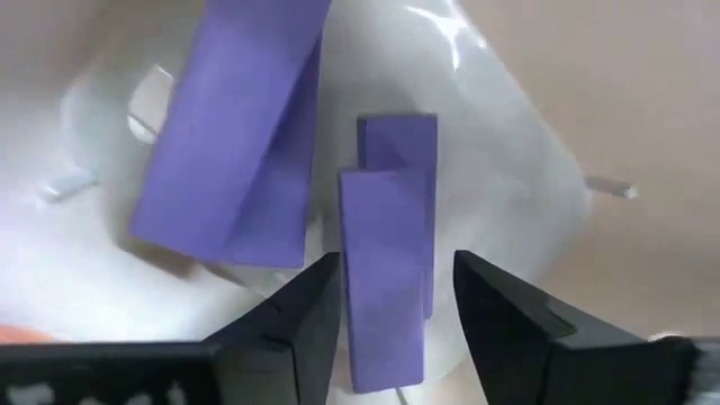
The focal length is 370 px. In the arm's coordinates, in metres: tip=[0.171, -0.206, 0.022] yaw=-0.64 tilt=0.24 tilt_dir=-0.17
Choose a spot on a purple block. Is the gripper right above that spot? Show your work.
Purple block: pixel (384, 206)
Going straight down, the gripper lands at: (402, 264)
Offset right in the picture ≈ -0.006 m
Offset up in the picture ≈ 0.018 m
Picture right, in the arm's axes = (cos(yaw), sin(yaw)) = (cos(-0.64), sin(-0.64)) = (0.802, -0.597)
Picture up, in the arm's axes = (-sin(yaw), cos(yaw)) = (0.597, 0.802)
Move = offset right × picture right + offset up × picture up = -0.006 × (0.802, -0.597) + 0.018 × (0.597, 0.802) = (0.006, 0.018) m
New position = tip + move = (0.171, -0.206) + (0.006, 0.018) = (0.177, -0.188) m
Distance to move = √(0.006² + 0.018²) = 0.019 m
Lined up (within 0.02 m)? 0.019 < 0.02, so yes
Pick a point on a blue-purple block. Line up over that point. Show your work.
Blue-purple block: pixel (221, 212)
Going straight down, the gripper lands at: (402, 264)
Offset right in the picture ≈ -0.050 m
Offset up in the picture ≈ 0.019 m
Picture right, in the arm's axes = (cos(yaw), sin(yaw)) = (cos(-0.64), sin(-0.64)) = (0.802, -0.597)
Picture up, in the arm's axes = (-sin(yaw), cos(yaw)) = (0.597, 0.802)
Move = offset right × picture right + offset up × picture up = -0.050 × (0.802, -0.597) + 0.019 × (0.597, 0.802) = (-0.029, 0.045) m
New position = tip + move = (0.171, -0.206) + (-0.029, 0.045) = (0.142, -0.161) m
Distance to move = √((-0.029)² + 0.045²) = 0.054 m
Lined up before moving (within 0.02 m)? 0.054 ≥ 0.02, so no
